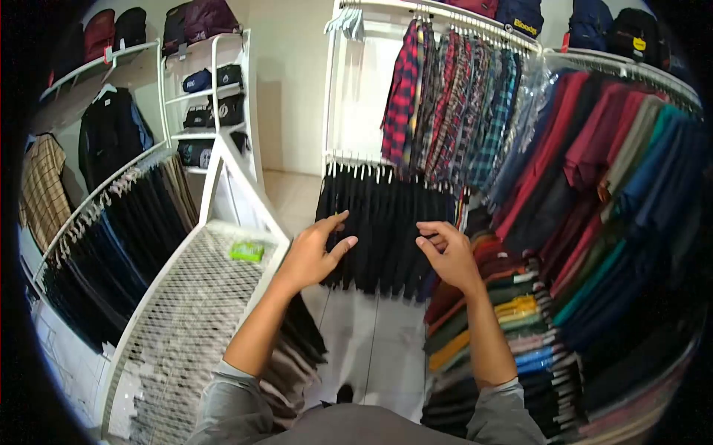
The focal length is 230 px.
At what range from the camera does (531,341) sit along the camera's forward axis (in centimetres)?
59.3

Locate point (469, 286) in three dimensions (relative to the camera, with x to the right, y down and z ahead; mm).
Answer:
(165, 108, 343)

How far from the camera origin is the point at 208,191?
58.6 centimetres

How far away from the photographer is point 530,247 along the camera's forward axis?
26.75 inches

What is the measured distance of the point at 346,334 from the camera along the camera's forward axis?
150.9 centimetres

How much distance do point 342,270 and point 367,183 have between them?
0.618 meters

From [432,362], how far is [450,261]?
3.913 feet

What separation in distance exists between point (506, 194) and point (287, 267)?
0.826 metres

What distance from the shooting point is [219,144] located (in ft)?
1.629

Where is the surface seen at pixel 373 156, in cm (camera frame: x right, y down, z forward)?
(2.1, -38.3, 131.8)

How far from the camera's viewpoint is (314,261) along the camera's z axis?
0.348 m

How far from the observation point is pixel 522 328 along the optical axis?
65.6cm

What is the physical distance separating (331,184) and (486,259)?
0.954 m

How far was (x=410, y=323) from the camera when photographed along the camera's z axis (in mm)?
1577

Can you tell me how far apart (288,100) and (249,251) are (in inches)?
94.72

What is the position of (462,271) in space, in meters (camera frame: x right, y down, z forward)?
(0.154, 0.083, 0.351)

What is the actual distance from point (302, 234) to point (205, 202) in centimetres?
50.0

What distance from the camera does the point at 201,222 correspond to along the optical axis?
0.656 m
